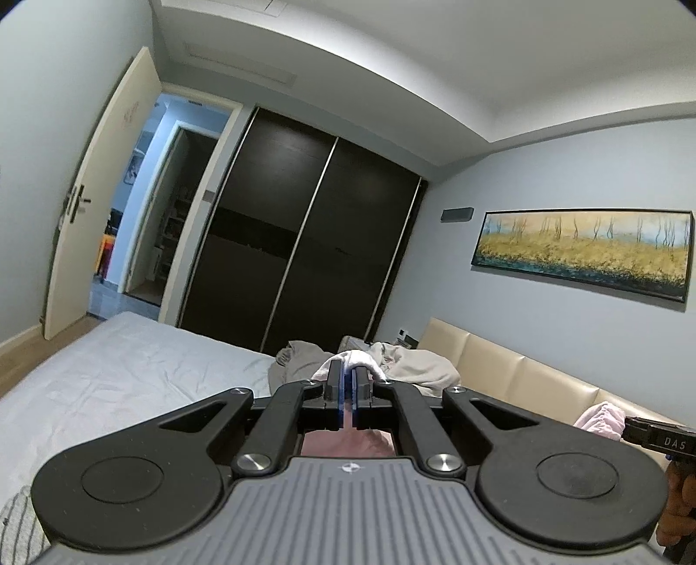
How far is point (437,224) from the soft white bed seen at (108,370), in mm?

Around 2554 millimetres

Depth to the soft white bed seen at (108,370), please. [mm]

Around 909 millimetres

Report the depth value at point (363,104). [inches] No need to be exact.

Around 91 inches

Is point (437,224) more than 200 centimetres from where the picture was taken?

Yes

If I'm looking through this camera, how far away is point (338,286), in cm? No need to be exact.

Around 289 centimetres

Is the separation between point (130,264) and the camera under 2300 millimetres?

No

